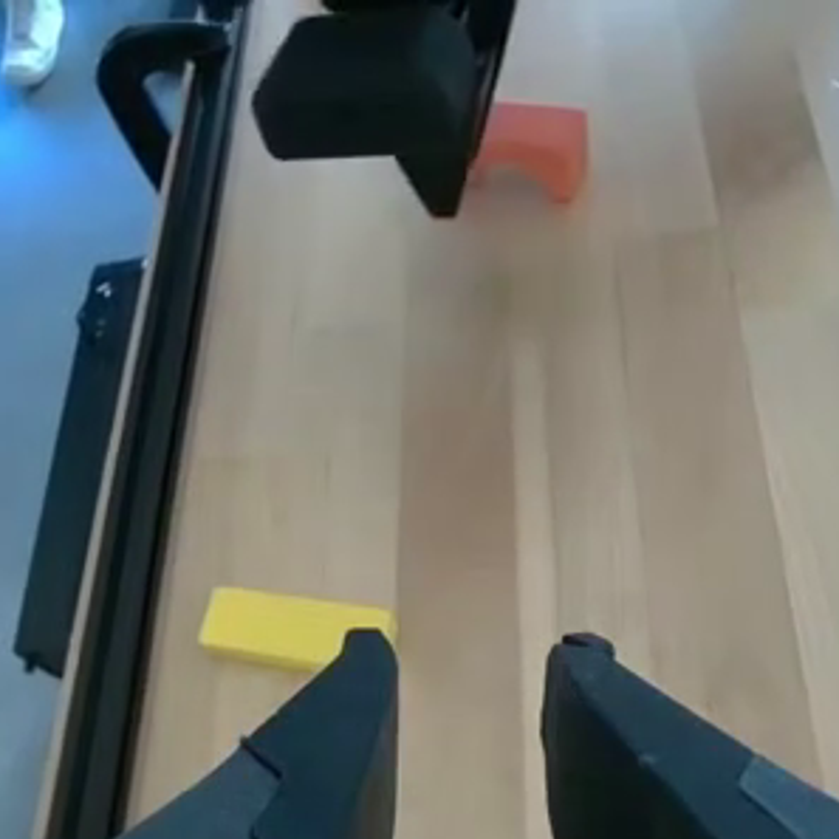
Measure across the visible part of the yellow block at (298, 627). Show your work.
Actual size ~ 2.7 cm
Edges: (292, 669), (303, 599)
Apparent size = sqrt((303 - 292)**2 + (669 - 599)**2) = 71 px
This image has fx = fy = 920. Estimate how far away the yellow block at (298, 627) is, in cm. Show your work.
Depth = focal length * actual size / apparent size = 920 * 2.7 / 71 = 35.0 cm
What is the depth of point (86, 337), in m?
0.967
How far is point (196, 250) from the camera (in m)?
0.454
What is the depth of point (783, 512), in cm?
33.3
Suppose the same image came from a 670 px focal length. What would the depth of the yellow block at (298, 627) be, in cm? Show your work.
Depth = focal length * actual size / apparent size = 670 * 2.7 / 71 = 25.5 cm
